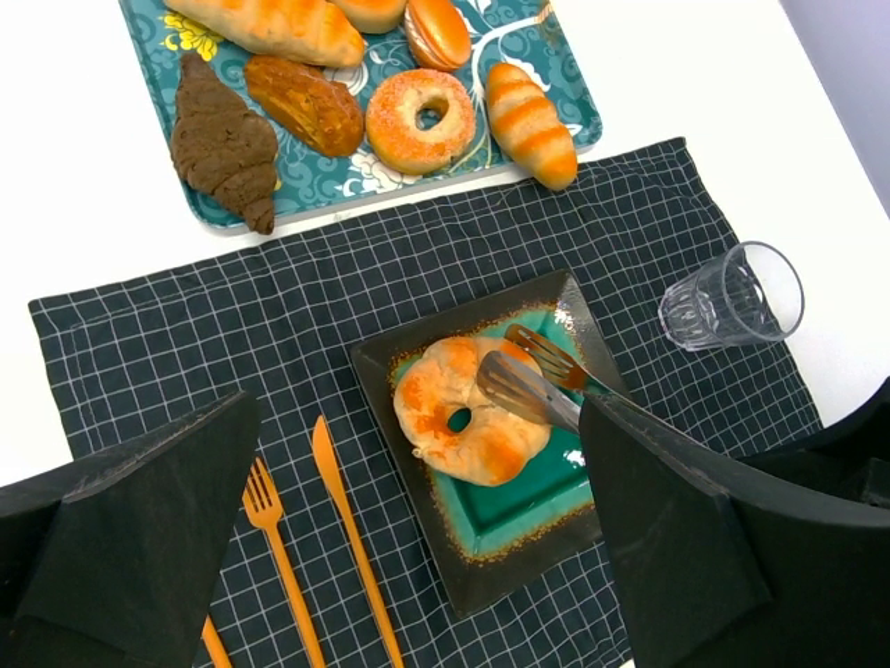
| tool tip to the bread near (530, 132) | 14.2 inches. |
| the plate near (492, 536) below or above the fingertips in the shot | Below. |
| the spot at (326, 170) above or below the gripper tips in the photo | Above. |
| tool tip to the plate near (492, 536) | 11.1 inches. |
